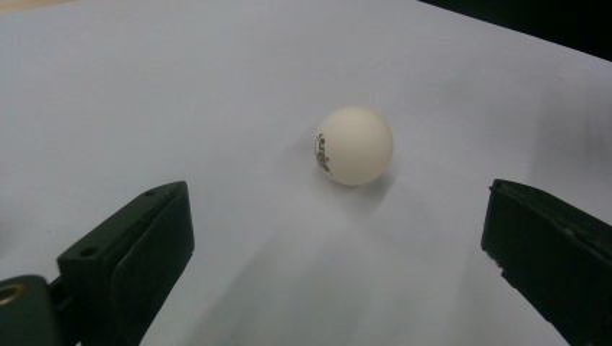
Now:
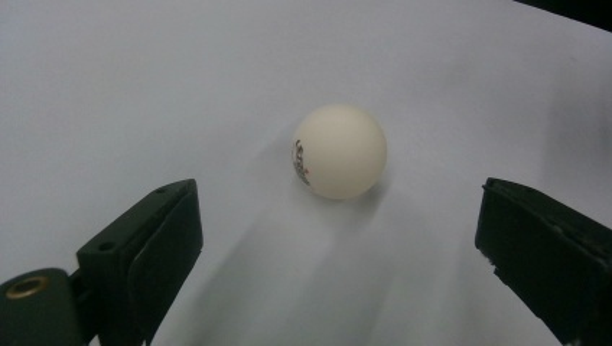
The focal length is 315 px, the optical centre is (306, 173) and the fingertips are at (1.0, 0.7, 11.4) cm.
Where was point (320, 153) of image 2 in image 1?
[339, 145]
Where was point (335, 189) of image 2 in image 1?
[351, 174]
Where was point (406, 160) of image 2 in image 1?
[410, 159]
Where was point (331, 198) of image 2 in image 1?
[346, 184]
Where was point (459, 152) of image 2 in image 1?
[457, 153]
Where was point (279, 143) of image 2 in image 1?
[301, 142]
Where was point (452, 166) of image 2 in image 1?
[451, 165]
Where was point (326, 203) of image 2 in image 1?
[342, 190]
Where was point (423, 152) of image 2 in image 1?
[425, 152]
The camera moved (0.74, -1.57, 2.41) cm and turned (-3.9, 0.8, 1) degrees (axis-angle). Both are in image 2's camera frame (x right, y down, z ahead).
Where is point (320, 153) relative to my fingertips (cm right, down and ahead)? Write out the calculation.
Match in image 1: (339, 145)
Lens distortion: small
Corrected for the turn = (339, 145) rotated by (3.9, -0.8, -1) degrees = (334, 123)
Parallax in y = 123 − 153 = -30 px
Pixels from centre = 123 − 173 = -50 px
Depth = (focal length × move down − pixels from centre × move ahead) / parallax = (315 × (-1.57) − (-50) × 2.41) / (-30) = (-494.55 − (-120.5)) / (-30) = -374.05 / (-30) = 12.5 cm
Right of the camera = (x − centre x) × depth / focal length = (320 − 306) × 12.5 / 315 = 0.6 cm
Down from the camera = (y − centre y) × depth / focal length = (153 − 173) × 12.5 / 315 = -0.8 cm
Offset = (right, down, depth) − fingertips = (0.6, -0.8, 12.5) − (1.0, 0.7, 11.4) = (-0.4, -1.5, 1.1) cm
Between the fingers? no
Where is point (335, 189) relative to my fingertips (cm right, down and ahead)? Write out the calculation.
Match in image 1: (351, 174)
Lens distortion: small
Corrected for the turn = (351, 174) rotated by (3.9, -0.8, -1) degrees = (346, 152)
Parallax in y = 152 − 189 = -37 px
Pixels from centre = 152 − 173 = -21 px
Depth = (focal length × move down − pixels from centre × move ahead) / parallax = (315 × (-1.57) − (-21) × 2.41) / (-37) = (-494.55 − (-50.61)) / (-37) = -443.94 / (-37) = 12.0 cm
Right of the camera = (x − centre x) × depth / focal length = (335 − 306) × 12.0 / 315 = 1.1 cm
Down from the camera = (y − centre y) × depth / focal length = (189 − 173) × 12.0 / 315 = 0.6 cm
Offset = (right, down, depth) − fingertips = (1.1, 0.6, 12.0) − (1.0, 0.7, 11.4) = (0.1, -0.1, 0.6) cm
Between the fingers? maybe
